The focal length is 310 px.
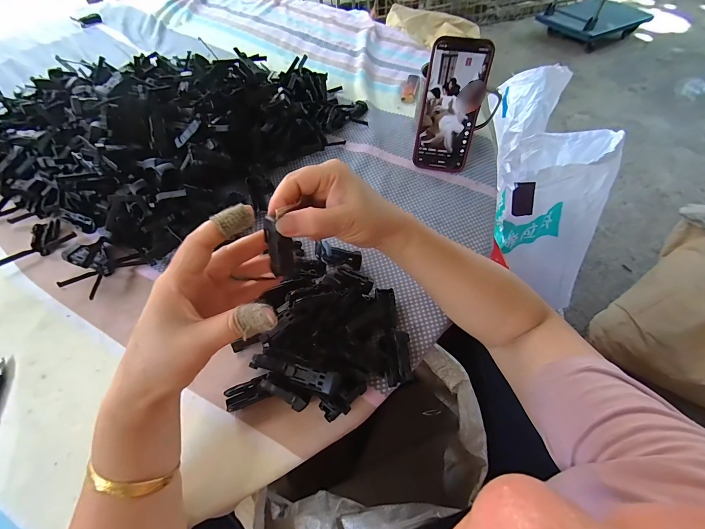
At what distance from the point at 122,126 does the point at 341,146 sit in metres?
0.286

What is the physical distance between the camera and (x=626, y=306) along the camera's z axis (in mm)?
1120

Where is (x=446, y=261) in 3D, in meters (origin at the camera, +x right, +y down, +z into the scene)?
(0.088, -0.003, 0.293)

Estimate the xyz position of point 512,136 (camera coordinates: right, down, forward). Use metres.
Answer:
(0.517, -0.411, 1.009)

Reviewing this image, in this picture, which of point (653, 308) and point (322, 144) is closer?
point (322, 144)

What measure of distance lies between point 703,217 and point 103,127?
160.1cm

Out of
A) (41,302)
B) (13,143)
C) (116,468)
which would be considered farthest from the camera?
(13,143)

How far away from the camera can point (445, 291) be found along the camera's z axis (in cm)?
30.8

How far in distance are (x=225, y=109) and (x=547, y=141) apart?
35.75 inches

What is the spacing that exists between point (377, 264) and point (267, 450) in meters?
0.221

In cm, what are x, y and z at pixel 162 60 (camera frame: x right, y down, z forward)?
(-29.2, -31.2, 48.0)

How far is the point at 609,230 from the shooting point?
144.5cm

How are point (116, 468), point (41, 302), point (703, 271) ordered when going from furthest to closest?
point (703, 271)
point (41, 302)
point (116, 468)

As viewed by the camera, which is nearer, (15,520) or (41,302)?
(15,520)

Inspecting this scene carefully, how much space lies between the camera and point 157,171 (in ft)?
1.121

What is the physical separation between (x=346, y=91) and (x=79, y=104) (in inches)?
15.87

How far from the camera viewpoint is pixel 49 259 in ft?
1.260

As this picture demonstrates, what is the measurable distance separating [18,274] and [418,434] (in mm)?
701

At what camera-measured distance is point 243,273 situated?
0.235 metres

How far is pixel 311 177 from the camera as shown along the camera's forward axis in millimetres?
235

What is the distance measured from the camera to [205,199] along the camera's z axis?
0.384m

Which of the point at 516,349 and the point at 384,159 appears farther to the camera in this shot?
the point at 384,159

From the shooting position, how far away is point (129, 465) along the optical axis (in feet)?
0.669
